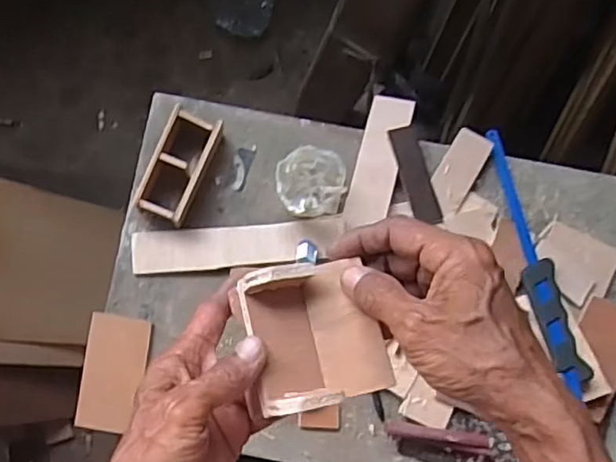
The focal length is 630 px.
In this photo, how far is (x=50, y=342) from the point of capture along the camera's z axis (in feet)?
3.348

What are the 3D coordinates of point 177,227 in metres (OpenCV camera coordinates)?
(-0.134, -0.003, 0.630)

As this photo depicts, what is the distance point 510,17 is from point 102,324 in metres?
0.721

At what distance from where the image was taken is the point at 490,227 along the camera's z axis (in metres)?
0.652

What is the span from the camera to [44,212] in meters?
1.021

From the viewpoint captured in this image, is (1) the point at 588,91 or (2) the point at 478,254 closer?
(2) the point at 478,254

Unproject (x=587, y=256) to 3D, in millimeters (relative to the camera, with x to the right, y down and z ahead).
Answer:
(276, 26, 656)

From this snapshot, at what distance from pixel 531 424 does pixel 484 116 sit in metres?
0.861

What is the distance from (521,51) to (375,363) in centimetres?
77.1

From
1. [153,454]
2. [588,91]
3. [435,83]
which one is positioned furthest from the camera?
[435,83]

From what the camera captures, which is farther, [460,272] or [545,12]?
[545,12]

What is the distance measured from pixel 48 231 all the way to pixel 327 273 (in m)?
0.794

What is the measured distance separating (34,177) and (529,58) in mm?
937

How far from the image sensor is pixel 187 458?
30.8cm

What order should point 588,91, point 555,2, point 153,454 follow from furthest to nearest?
point 588,91 > point 555,2 > point 153,454

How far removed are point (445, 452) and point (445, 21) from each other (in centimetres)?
75.0

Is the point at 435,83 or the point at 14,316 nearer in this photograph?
the point at 14,316

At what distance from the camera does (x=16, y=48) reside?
1.214 meters

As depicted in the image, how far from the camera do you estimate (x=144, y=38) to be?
1.286m

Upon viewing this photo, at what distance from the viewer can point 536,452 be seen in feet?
1.026

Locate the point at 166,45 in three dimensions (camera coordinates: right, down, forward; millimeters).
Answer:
(-298, -387, 1297)

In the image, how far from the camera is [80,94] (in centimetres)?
122.1

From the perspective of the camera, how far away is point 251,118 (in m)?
0.669
